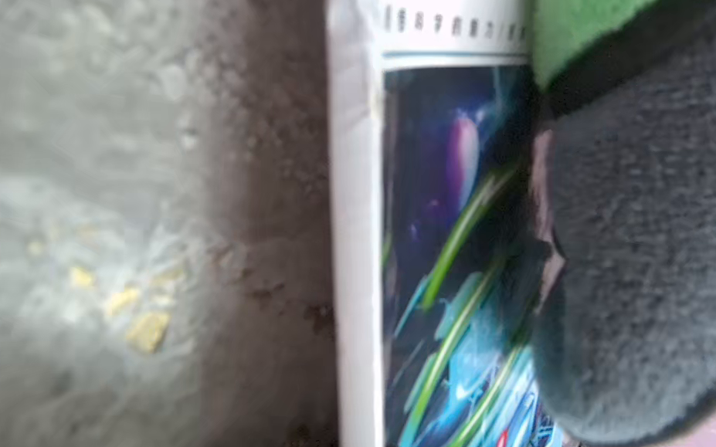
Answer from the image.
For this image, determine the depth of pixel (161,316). 5.8 centimeters
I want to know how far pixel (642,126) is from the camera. 8.6 centimeters
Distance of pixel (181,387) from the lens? 6.4 centimeters
